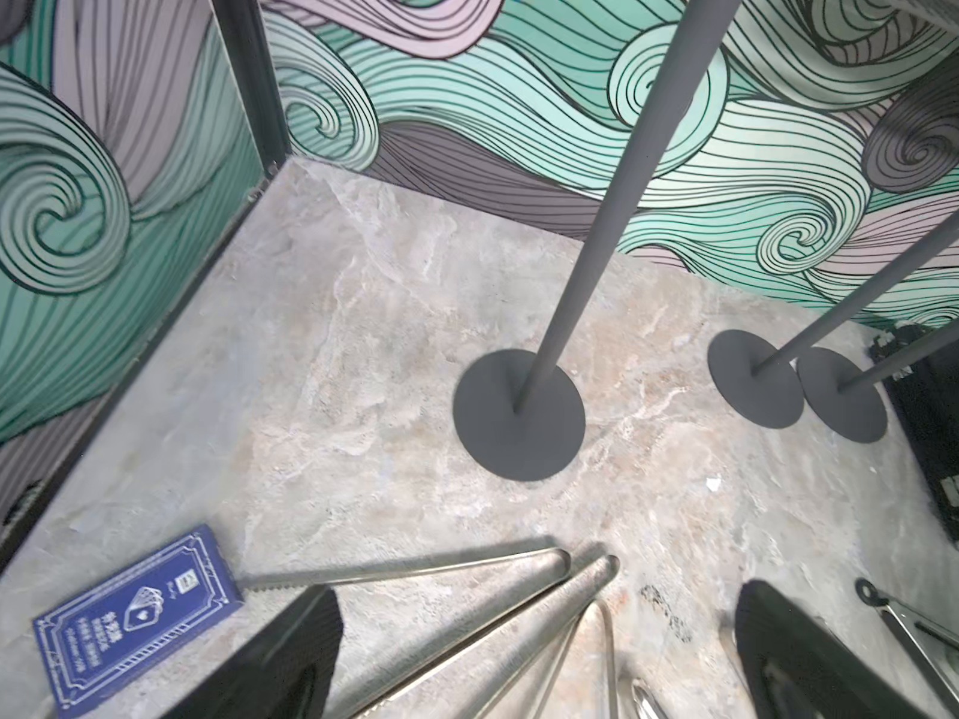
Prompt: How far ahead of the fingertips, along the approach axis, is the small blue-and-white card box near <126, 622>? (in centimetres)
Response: 10.2 cm

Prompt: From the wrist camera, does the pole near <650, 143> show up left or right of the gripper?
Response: right

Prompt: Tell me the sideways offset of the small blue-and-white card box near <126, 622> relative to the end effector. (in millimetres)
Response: left by 269 mm

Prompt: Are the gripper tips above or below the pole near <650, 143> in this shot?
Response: below

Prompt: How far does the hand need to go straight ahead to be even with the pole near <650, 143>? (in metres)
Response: 0.161 m

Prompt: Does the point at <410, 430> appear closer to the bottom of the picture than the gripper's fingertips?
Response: no

